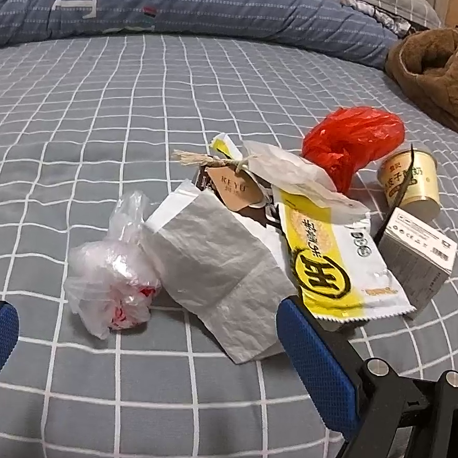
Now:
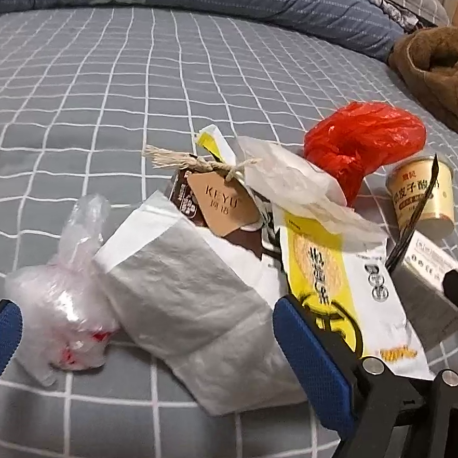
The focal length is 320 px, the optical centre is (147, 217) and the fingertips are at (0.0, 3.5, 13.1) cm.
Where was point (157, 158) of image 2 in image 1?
[183, 158]
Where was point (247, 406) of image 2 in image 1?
[267, 351]
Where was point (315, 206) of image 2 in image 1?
[306, 188]
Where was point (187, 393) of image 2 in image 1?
[216, 344]
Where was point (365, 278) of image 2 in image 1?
[352, 241]
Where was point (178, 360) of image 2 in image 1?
[208, 312]
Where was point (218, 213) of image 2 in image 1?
[231, 195]
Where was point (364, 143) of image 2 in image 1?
[350, 141]
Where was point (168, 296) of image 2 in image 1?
[199, 247]
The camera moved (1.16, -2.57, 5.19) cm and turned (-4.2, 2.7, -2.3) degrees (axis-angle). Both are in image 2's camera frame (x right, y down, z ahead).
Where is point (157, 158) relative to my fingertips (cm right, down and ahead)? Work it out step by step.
In image 1: (183, 158)
Lens distortion: small
Without the rotation = (183, 158) rotated by (4.2, -2.7, 2.3) degrees = (171, 135)
Disparity in y = 135 − 158 = -23 px
Pixels from centre = 135 − 217 = -82 px
Depth = (focal length × move down − pixels from centre × move ahead) ÷ disparity = (320 × (-2.57) − (-82) × 5.19) ÷ (-23) = (-822.4 − (-425.58)) ÷ (-23) = -396.82 ÷ (-23) = 17.3 cm
Right of the camera = (x − centre x) × depth ÷ focal length = (157 − 147) × 17.3 ÷ 320 = 0.5 cm
Down from the camera = (y − centre y) × depth ÷ focal length = (158 − 217) × 17.3 ÷ 320 = -3.2 cm
From the fingertips = (right, down, depth) − fingertips = (0.5, -3.2, 17.3) − (0.0, 3.5, 13.1) = (0.5, -6.7, 4.2) cm
Between the fingers? no
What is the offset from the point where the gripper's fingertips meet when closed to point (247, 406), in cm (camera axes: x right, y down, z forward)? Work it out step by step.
In image 1: (267, 351)
Lens distortion: too large to triangulate
Estimated depth ≈ 14.5 cm
Right of the camera ≈ 5.5 cm
Down from the camera ≈ 10.3 cm
From the fingertips = (right, down, depth) − fingertips = (5.5, 10.3, 14.5) − (0.0, 3.5, 13.1) = (5.5, 6.8, 1.4) cm
Between the fingers? no
